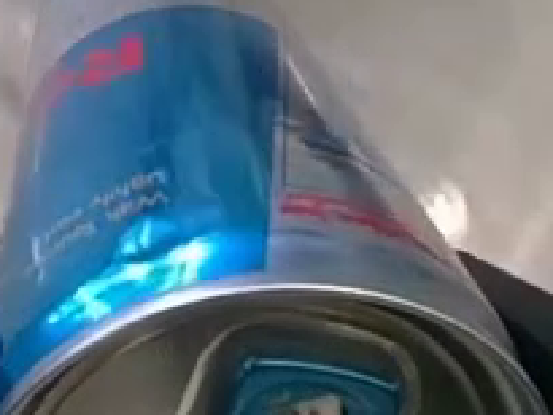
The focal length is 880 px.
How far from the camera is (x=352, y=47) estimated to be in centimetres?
28.8

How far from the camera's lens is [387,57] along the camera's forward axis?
289 mm

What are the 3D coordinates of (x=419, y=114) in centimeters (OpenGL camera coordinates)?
(4.5, 3.1, -29.4)

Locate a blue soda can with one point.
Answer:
(160, 168)

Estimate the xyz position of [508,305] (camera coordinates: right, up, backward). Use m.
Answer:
(0.023, -0.010, -0.095)

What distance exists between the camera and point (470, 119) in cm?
29.5

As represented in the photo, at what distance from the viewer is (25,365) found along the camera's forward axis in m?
0.070

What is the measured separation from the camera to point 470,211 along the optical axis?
0.302m

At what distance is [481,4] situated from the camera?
28.7 centimetres

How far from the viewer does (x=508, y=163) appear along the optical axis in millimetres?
299

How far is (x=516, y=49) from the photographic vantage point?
29.1 centimetres

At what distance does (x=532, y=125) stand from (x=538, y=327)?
0.220 metres
